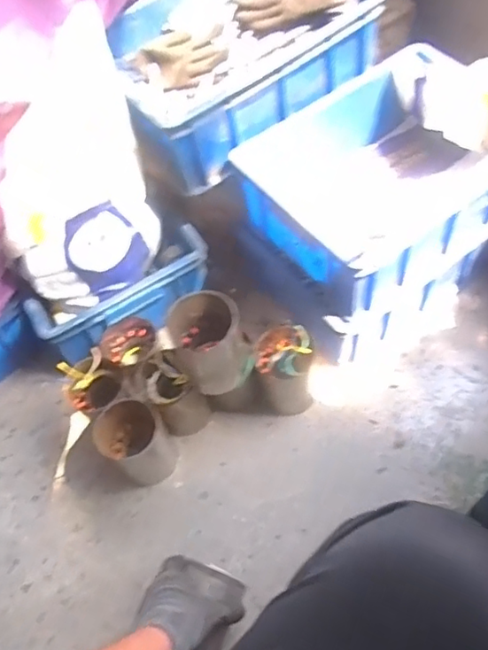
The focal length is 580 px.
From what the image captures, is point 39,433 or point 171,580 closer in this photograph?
point 171,580

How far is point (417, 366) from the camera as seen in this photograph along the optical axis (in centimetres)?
95.9

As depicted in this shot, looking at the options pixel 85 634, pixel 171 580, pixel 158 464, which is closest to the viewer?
pixel 171 580

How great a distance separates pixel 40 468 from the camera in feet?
3.052

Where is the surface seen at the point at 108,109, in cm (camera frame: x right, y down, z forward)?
(-18.9, -30.1, 82.3)

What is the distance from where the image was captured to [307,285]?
91.7 cm

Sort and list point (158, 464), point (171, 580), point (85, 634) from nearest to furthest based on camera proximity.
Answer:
point (171, 580)
point (85, 634)
point (158, 464)

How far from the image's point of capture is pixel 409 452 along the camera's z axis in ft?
2.862

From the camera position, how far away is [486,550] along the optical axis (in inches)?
14.23

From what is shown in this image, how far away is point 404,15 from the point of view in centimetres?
111.7

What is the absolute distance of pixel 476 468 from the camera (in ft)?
2.842

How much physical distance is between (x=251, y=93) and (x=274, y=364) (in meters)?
0.397

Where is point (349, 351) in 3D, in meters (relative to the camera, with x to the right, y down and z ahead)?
(0.171, 0.043, 0.922)

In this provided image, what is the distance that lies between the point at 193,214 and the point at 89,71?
341 millimetres

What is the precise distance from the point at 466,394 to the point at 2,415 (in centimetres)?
77.1

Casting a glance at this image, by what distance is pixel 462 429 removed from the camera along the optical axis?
0.882 meters

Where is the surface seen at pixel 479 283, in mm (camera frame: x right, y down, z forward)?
(415, -72, 1000)

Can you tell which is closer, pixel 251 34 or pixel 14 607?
pixel 14 607

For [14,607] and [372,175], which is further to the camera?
[372,175]

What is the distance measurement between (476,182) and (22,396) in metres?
0.819

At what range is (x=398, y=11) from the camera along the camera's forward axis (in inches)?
43.74

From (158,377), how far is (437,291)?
1.615 ft

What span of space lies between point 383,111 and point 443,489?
24.72 inches
